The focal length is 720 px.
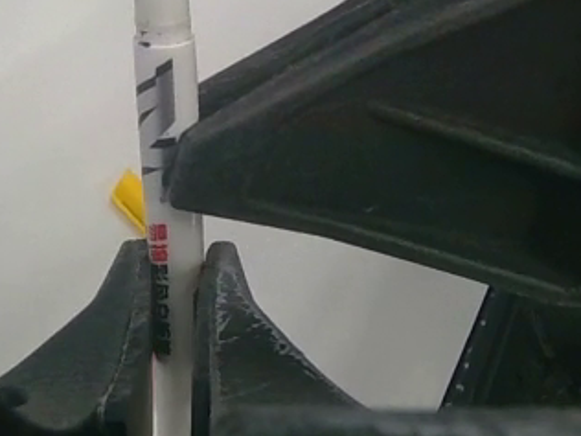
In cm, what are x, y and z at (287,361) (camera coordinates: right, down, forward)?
(-0.1, 1.8, 9.2)

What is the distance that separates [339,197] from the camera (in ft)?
0.410

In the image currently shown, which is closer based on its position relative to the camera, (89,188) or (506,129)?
(506,129)

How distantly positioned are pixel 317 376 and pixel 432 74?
5.7cm

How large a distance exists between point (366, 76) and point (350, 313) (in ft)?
0.815

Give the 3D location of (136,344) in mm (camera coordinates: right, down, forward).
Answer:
(-20, 17, 95)

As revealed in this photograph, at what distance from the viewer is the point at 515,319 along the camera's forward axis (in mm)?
410

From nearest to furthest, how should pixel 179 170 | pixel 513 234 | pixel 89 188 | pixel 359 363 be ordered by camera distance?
pixel 179 170 < pixel 513 234 < pixel 89 188 < pixel 359 363

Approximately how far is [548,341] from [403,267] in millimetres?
88

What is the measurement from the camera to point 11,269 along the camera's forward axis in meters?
0.260

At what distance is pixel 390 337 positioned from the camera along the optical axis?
1.194ft

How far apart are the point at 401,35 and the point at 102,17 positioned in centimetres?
25.8

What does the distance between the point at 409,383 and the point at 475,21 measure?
26.8 cm

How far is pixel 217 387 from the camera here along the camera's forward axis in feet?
0.265

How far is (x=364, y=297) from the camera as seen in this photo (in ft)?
1.198

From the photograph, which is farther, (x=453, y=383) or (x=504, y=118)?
(x=453, y=383)

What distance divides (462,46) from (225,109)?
4.1cm

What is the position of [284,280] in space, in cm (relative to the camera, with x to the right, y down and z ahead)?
(-0.4, 2.8, 33.7)

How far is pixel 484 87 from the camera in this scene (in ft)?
0.403

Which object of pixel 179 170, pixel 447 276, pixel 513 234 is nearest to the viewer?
pixel 179 170

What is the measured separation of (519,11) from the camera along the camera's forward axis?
118 mm

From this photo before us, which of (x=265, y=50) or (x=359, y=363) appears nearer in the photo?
(x=265, y=50)

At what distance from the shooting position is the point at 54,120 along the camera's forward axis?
29.7 cm
